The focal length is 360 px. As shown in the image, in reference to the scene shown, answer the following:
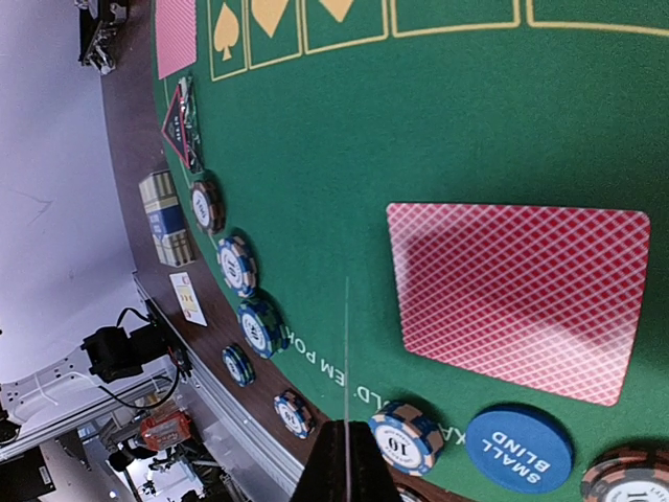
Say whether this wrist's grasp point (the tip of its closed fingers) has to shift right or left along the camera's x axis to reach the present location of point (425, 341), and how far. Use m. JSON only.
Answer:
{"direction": "right", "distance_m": 0.033}

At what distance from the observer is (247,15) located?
149 millimetres

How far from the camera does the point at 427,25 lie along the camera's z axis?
0.301ft

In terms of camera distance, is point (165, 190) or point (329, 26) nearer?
point (329, 26)

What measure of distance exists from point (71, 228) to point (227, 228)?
585 mm

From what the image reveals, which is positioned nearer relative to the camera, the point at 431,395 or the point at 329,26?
the point at 329,26

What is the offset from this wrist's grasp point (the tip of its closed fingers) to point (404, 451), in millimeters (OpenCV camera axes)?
(29, 41, 55)

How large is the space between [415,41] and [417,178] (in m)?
0.04

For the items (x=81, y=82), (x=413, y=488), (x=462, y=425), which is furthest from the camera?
(x=81, y=82)

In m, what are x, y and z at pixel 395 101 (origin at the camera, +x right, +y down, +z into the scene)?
(0.019, -0.049, 0.110)

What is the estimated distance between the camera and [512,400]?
112mm

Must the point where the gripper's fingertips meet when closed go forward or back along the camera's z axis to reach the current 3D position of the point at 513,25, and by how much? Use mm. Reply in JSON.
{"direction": "back", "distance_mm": 18}

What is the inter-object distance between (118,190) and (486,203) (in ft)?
2.15

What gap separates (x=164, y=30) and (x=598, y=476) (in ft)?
1.23

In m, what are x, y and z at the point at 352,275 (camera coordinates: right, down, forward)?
(0.006, 0.012, 0.155)

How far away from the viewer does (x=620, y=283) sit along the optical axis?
7.5 cm

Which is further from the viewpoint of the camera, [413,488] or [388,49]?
[413,488]

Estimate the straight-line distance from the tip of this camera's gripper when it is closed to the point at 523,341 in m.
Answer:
0.06

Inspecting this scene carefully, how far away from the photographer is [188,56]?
0.676 feet

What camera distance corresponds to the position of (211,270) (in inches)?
11.19

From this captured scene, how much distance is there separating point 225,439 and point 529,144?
650 mm

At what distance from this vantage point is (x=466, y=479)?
14.1cm

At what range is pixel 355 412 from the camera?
191 mm

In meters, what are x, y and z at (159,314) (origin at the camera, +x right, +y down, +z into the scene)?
(-0.324, 0.118, 0.575)

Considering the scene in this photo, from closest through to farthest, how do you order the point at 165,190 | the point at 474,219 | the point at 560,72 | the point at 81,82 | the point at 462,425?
1. the point at 560,72
2. the point at 474,219
3. the point at 462,425
4. the point at 165,190
5. the point at 81,82

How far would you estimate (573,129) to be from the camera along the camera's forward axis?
0.07 meters

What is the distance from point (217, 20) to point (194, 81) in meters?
0.05
